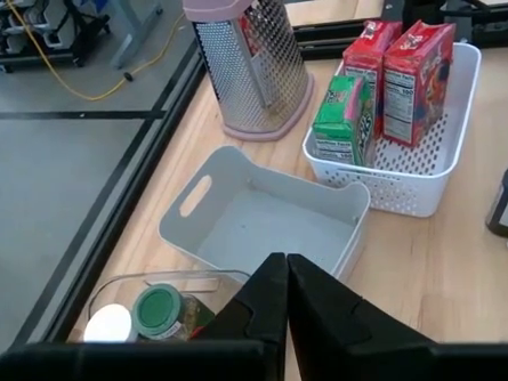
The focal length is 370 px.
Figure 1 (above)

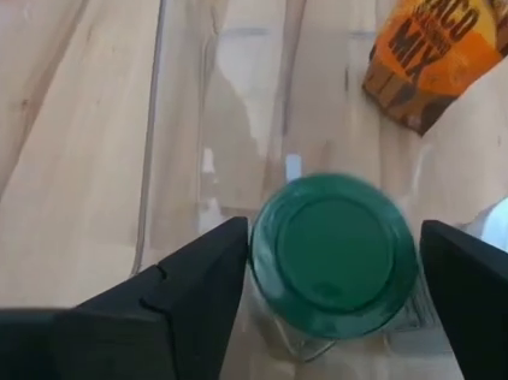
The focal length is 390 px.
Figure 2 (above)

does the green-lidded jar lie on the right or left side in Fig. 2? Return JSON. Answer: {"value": "right"}
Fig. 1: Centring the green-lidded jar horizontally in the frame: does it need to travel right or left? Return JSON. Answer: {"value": "right"}
